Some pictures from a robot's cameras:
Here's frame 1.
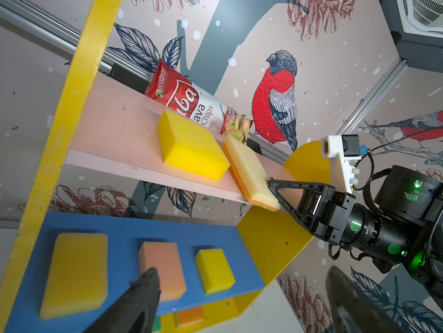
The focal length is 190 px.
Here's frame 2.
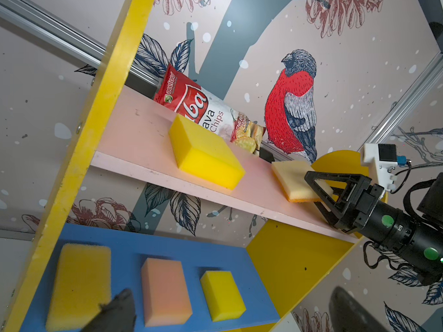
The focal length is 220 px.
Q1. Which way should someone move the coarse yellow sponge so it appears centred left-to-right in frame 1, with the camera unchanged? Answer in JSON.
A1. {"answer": "right"}

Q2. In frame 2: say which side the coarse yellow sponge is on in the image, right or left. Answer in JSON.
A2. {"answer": "left"}

